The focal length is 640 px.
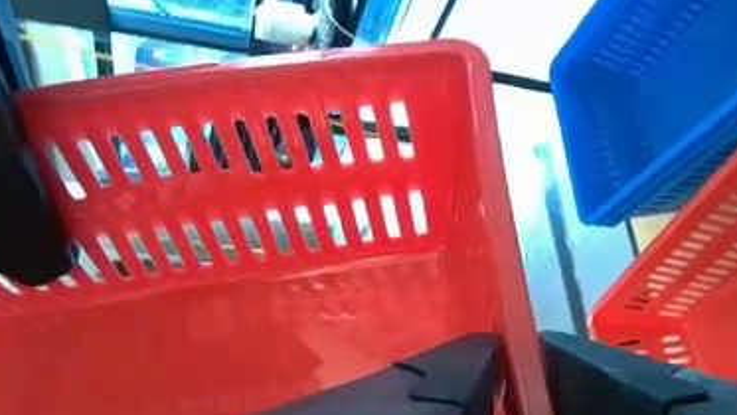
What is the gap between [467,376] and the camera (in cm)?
7.5

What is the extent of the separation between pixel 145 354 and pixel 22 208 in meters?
0.051

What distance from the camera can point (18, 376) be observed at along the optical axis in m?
0.190

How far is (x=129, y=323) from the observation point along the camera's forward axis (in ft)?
0.639

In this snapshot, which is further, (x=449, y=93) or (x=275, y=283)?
(x=275, y=283)

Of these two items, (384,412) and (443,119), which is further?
(443,119)

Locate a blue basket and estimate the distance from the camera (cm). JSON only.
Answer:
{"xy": [728, 26], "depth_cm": 39.9}

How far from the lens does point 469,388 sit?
0.068m

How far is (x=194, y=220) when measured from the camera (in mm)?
183

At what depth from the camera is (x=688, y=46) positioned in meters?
0.433

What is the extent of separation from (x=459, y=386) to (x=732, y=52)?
16.37 inches

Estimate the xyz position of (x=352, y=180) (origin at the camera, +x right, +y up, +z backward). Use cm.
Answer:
(-0.4, 0.7, -17.6)

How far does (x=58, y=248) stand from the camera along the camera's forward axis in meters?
0.180

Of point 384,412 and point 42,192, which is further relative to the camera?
point 42,192

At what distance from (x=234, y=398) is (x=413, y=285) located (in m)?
0.059

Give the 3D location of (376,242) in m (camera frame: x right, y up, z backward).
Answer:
(0.003, -0.010, -0.191)

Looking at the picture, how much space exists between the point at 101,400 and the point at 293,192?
0.078 m

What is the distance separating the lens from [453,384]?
70 millimetres
